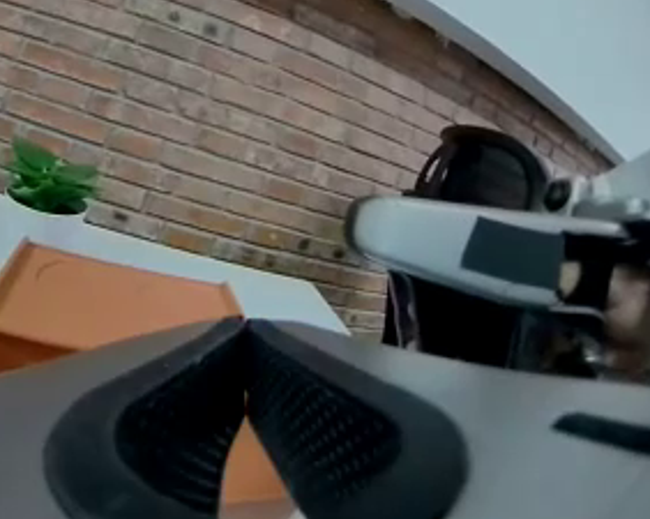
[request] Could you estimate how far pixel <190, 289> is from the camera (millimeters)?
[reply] Estimated at 397 mm.
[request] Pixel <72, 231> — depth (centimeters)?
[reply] Maybe 37.0 cm.
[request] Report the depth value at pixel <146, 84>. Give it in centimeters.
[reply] It's about 60.3 cm away.
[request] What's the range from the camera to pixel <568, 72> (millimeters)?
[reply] Somewhere near 968 mm.
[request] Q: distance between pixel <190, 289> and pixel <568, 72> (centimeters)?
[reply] It's about 128.3 cm.
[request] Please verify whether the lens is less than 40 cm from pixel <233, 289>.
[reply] No.
